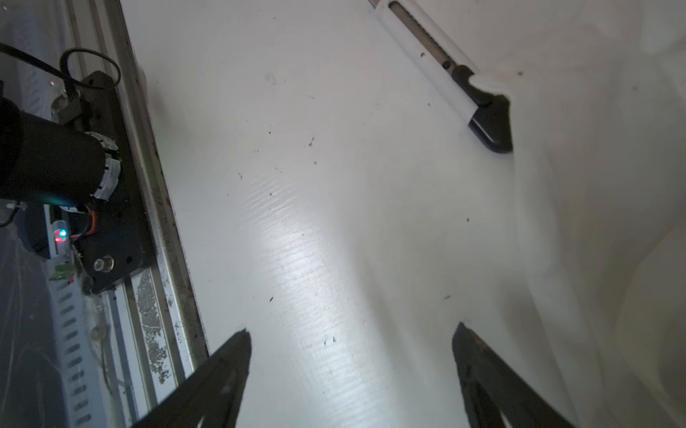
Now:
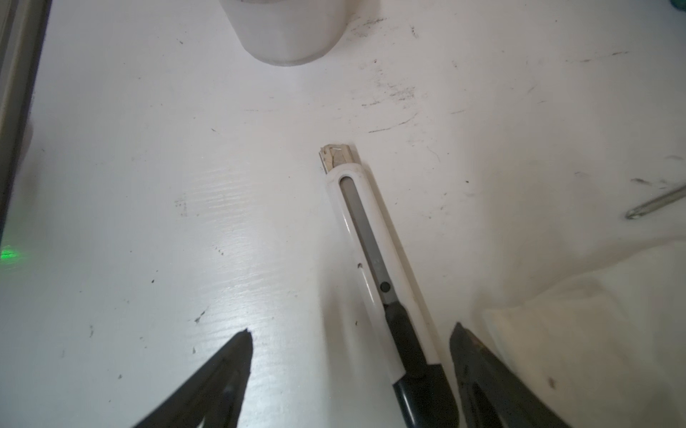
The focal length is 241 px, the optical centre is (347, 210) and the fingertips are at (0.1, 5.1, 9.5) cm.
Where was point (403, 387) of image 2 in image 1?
[477, 120]
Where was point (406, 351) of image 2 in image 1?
[473, 91]
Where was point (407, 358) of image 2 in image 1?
[476, 95]
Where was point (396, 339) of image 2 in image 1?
[464, 85]
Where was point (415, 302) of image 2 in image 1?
[472, 62]
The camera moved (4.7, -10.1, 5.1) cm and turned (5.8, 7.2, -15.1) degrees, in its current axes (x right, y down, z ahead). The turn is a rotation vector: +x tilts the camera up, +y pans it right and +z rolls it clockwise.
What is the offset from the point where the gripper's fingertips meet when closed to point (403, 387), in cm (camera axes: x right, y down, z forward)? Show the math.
In image 1: (477, 120)
Lens distortion: small, but non-square pixels can throw off triangulation
Estimated depth ≈ 11.8 cm
Right of the camera ≈ 2.8 cm
Down from the camera ≈ 8.2 cm
From the fingertips = (right, down, depth) - fingertips = (2.8, 8.2, 11.8) - (0.1, 5.1, 9.5) = (2.7, 3.1, 2.3) cm
Between the fingers? no
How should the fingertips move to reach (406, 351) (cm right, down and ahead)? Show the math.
In image 1: (473, 91)
Lens distortion: small, but non-square pixels can throw off triangulation
Estimated depth ≈ 12.1 cm
Right of the camera ≈ 2.9 cm
Down from the camera ≈ 6.6 cm
From the fingertips = (right, down, depth) - fingertips = (2.9, 6.6, 12.1) - (0.1, 5.1, 9.5) = (2.8, 1.5, 2.6) cm
Between the fingers? no
